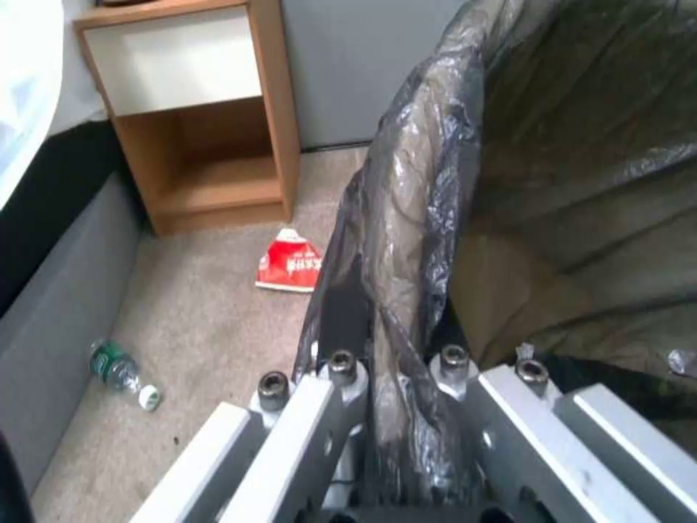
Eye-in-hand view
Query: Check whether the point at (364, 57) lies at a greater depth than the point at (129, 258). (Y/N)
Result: Y.
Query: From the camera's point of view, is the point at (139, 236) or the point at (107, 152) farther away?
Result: The point at (139, 236) is more distant.
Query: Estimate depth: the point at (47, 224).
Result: It's about 65.8 cm away.
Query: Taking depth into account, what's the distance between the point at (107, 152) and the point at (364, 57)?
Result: 73.7 cm
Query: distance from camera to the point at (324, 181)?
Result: That's 114.1 cm.
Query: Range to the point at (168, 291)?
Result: The depth is 89.4 cm.
